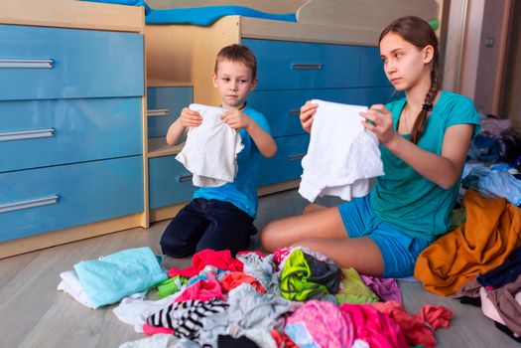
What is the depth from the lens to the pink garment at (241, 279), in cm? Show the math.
Opposite edges: (219, 282), (260, 282)
Physical size across the line of sight ≈ 11.0 cm
Size in the image = 260 - 219 = 41 px
Focal length ≈ 510 px
Distance = focal length · physical size / size in the image = 510 · 11.0 / 41 = 136.8 cm
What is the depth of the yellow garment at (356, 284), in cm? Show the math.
Opposite edges: (335, 298), (378, 298)
Physical size across the line of sight ≈ 11.9 cm
Size in the image = 378 - 335 = 43 px
Distance = focal length · physical size / size in the image = 510 · 11.9 / 43 = 141.1 cm
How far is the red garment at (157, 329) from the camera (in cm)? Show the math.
Opposite edges: (142, 326), (172, 333)
Physical size across the line of sight ≈ 7.4 cm
Size in the image = √((172 - 142)² + (333 - 326)²) = 31 px
Distance = focal length · physical size / size in the image = 510 · 7.4 / 31 = 121.7 cm
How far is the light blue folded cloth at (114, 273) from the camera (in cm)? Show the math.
Opposite edges: (83, 288), (159, 257)
Physical size across the line of sight ≈ 23.7 cm
Size in the image = √((159 - 83)² + (288 - 257)²) = 82 px
Distance = focal length · physical size / size in the image = 510 · 23.7 / 82 = 147.4 cm
